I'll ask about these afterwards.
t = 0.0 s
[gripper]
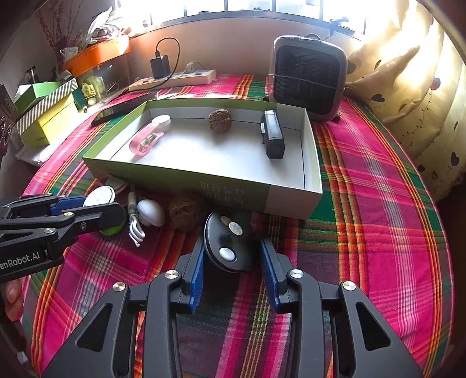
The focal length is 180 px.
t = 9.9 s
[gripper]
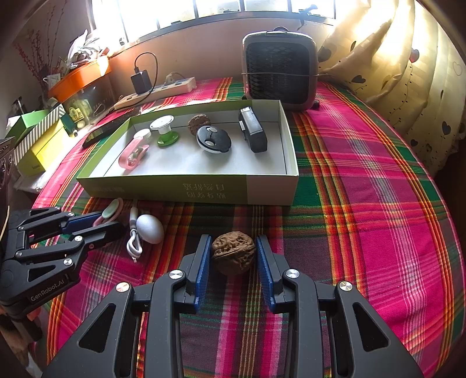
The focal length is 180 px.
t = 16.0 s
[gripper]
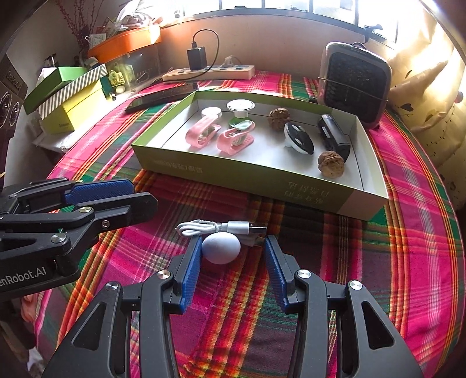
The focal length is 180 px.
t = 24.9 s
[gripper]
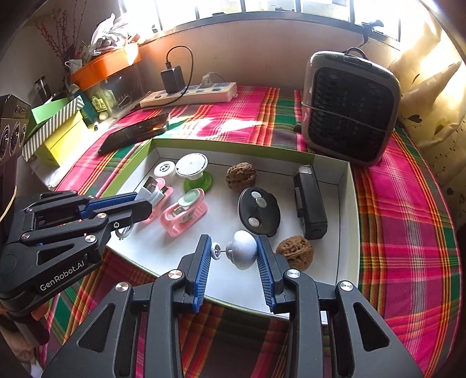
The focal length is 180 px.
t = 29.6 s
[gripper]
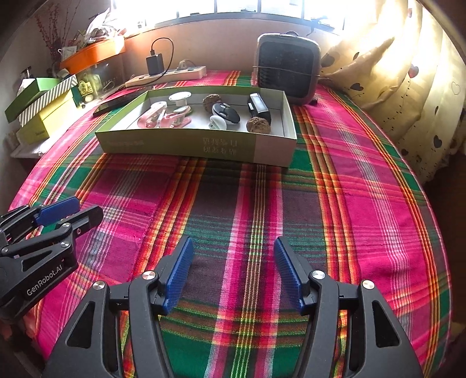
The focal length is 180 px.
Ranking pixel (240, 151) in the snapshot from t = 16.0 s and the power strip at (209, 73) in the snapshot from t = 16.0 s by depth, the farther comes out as the power strip at (209, 73) in the snapshot from t = 16.0 s.
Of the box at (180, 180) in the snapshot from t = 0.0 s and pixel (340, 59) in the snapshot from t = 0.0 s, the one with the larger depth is pixel (340, 59) in the snapshot from t = 0.0 s.
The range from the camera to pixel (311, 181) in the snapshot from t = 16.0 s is 11.9 cm.
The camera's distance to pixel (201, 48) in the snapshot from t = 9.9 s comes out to 40.9 cm.
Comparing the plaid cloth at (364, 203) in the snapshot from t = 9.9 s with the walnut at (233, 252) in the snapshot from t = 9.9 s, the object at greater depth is the plaid cloth.
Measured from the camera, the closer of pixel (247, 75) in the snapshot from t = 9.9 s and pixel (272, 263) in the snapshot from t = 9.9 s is pixel (272, 263) in the snapshot from t = 9.9 s.
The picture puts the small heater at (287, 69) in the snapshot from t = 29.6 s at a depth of 23.7 cm.
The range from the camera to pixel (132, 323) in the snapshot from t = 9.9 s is 5.2 cm.
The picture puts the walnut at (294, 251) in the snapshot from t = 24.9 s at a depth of 11.5 cm.
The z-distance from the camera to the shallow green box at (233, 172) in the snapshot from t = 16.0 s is 13.9 cm.
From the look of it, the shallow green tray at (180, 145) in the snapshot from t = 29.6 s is 17.3 cm from the camera.
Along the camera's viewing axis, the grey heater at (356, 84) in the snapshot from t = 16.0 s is 17.7 cm out.
